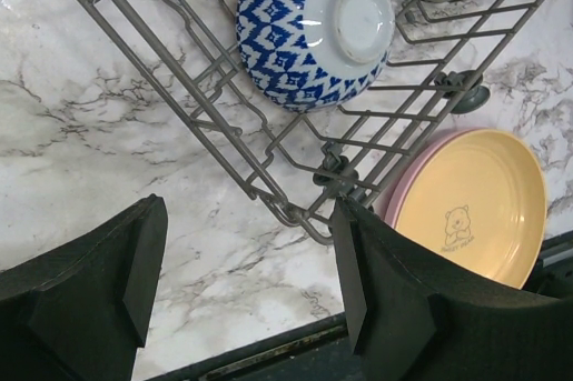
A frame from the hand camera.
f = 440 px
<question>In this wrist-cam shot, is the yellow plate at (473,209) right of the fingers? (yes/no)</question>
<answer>Yes.</answer>
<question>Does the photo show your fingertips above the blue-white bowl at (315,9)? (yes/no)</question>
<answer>No.</answer>
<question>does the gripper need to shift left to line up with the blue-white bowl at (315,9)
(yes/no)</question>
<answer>No.</answer>
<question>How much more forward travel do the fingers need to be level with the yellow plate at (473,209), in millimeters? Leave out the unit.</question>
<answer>152</answer>
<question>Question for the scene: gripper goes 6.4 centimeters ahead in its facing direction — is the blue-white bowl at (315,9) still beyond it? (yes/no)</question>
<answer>Yes.</answer>
